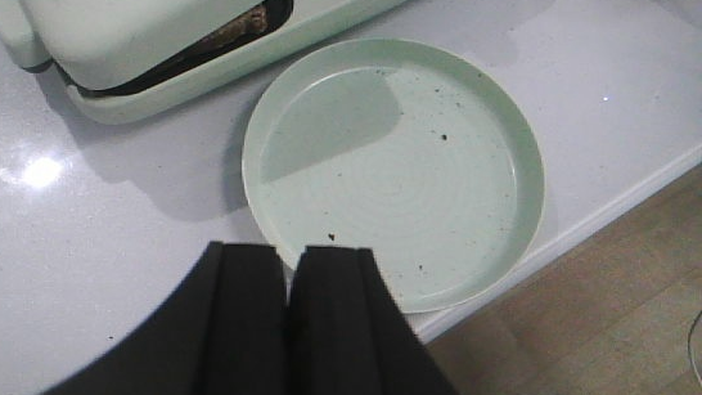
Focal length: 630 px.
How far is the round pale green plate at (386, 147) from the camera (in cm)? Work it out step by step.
Actual span ≈ 18.4 cm
Opposite edges: (253, 114), (536, 224)
Span in the image = √((536 - 253)² + (224 - 114)²) = 304 px
Distance from the camera = focal length · actual span / span in the image = 630 · 18.4 / 304 = 38.1 cm
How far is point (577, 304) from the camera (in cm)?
119.1
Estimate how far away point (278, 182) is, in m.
0.394
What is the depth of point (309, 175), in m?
0.396
